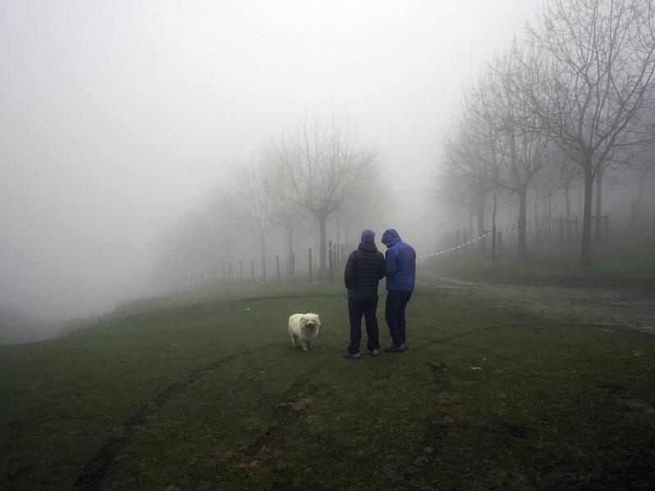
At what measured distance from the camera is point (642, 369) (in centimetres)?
596

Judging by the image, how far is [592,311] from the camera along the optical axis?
11.1 metres

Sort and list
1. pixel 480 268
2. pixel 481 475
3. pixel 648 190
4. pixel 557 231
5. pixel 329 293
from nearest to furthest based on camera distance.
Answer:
pixel 481 475 → pixel 329 293 → pixel 480 268 → pixel 557 231 → pixel 648 190

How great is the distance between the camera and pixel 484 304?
1320 cm

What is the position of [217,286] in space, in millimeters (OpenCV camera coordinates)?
(-9385, 3475, 37738)

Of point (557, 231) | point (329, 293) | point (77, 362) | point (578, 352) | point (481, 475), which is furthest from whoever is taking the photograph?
point (557, 231)

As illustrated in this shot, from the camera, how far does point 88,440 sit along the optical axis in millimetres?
4938

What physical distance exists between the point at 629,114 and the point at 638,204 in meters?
22.4

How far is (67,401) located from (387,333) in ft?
20.7

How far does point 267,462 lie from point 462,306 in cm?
1004

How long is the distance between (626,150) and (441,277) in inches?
784

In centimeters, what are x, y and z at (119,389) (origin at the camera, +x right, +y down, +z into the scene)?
(-316, 220, 676)

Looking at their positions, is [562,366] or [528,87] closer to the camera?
[562,366]

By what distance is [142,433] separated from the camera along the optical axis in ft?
16.7

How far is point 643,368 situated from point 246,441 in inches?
215

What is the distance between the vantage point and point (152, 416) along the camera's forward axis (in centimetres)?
559

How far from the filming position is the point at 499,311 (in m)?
11.8

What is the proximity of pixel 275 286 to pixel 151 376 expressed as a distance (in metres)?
17.7

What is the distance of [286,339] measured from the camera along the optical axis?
10.2 metres

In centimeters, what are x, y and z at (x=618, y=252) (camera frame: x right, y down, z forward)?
(1505, 37, 2206)

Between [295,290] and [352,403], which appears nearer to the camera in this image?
[352,403]

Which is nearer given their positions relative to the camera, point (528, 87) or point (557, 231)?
point (528, 87)

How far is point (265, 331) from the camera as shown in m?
11.2
